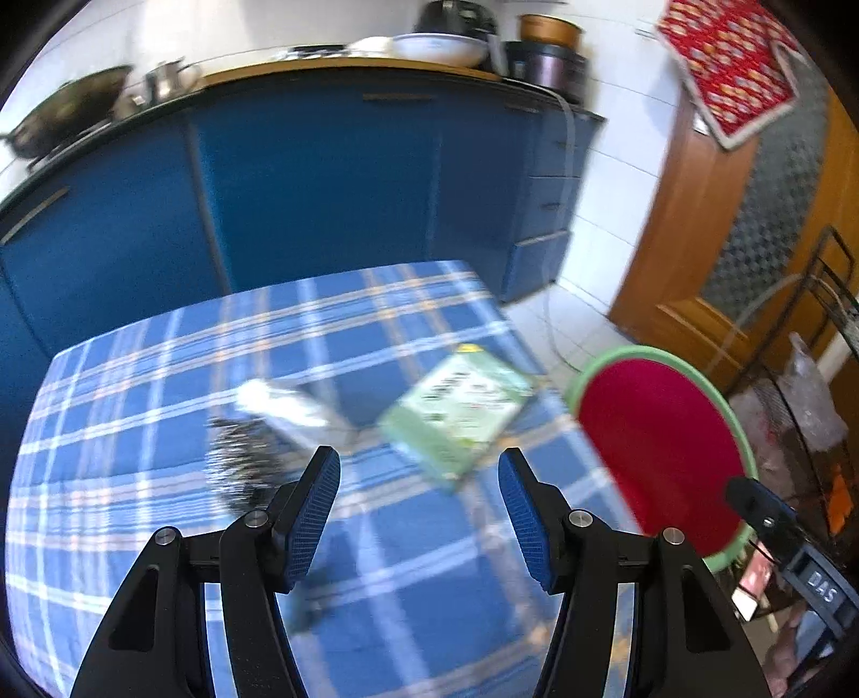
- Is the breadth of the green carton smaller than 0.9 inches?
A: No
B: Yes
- A: No
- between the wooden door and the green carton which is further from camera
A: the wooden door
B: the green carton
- A: the wooden door
